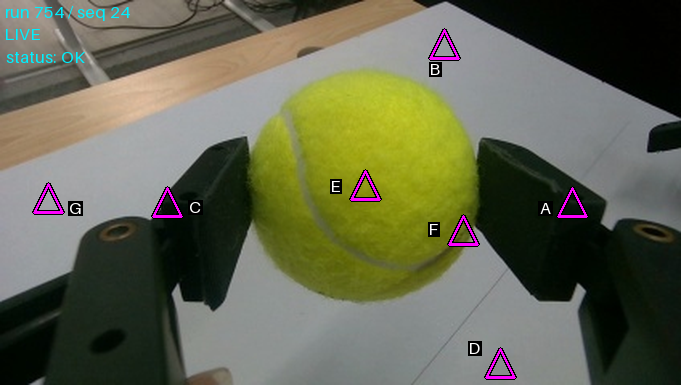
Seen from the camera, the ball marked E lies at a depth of 8.8 cm.
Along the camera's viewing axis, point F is 10.1 cm out.
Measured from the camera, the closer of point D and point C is point C.
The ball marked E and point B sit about 43.1 cm from each other.
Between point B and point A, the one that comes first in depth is point A.
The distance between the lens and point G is 24.6 cm.
